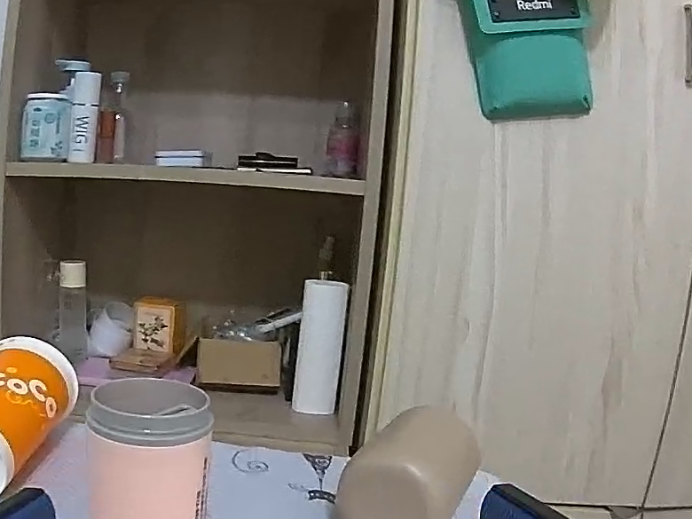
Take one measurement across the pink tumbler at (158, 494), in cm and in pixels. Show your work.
Physical size ≈ 5.7 cm
Edge pixels: (90, 494), (206, 494)
Size in pixels = 206 − 90 = 116 px
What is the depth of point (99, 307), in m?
1.055
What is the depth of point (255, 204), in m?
1.040
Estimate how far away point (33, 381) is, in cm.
46.8
